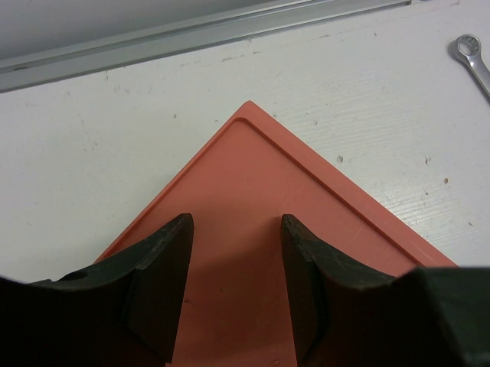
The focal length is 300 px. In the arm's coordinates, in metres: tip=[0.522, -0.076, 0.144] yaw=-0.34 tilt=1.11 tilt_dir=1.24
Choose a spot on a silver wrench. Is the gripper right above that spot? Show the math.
Silver wrench: at (467, 46)
Where the gripper would land: (235, 221)
Offset right in the image ≈ 0.249 m
Offset up in the image ≈ 0.208 m
Image right, in the arm's axes = (cos(yaw), sin(yaw)) = (cos(-0.34), sin(-0.34)) = (0.943, -0.333)
Image up, in the arm's axes = (-sin(yaw), cos(yaw)) = (0.333, 0.943)
Move = offset right × image right + offset up × image up = 0.249 × (0.943, -0.333) + 0.208 × (0.333, 0.943) = (0.304, 0.113) m
Goal = tip + move = (0.522, -0.076) + (0.304, 0.113) = (0.826, 0.037) m
Distance to move = √(0.304² + 0.113²) = 0.324 m
Lined up (within 0.02 m)? 0.324 ≥ 0.02, so no
